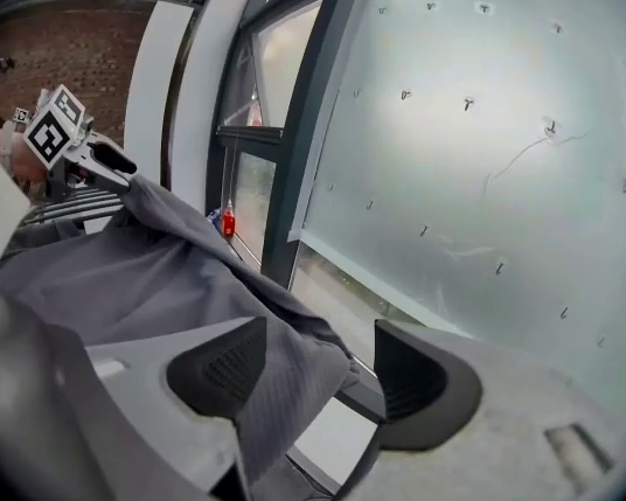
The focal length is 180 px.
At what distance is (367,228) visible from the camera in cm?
47.3

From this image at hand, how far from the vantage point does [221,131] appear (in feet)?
2.928

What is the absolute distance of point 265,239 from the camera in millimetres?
650

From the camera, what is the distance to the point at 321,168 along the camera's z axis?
1.738 feet

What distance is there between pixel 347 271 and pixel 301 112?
49.2 centimetres

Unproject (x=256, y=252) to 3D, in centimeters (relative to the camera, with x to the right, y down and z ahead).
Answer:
(-34.2, 1.7, 103.7)

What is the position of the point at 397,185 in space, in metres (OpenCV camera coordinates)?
(0.207, -0.158, 0.385)

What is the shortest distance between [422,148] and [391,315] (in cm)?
45.0

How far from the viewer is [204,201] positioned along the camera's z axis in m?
1.205

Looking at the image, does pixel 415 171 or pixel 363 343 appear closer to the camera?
pixel 415 171

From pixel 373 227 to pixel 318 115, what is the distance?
1.187ft

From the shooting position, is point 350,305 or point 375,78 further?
point 350,305

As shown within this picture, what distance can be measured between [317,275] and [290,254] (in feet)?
0.431

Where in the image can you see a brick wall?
(113, 56)

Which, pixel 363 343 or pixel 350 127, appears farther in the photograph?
pixel 363 343

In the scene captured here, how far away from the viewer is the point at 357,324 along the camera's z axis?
1.885 ft

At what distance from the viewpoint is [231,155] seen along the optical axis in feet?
3.605

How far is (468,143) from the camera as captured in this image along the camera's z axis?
0.823 feet
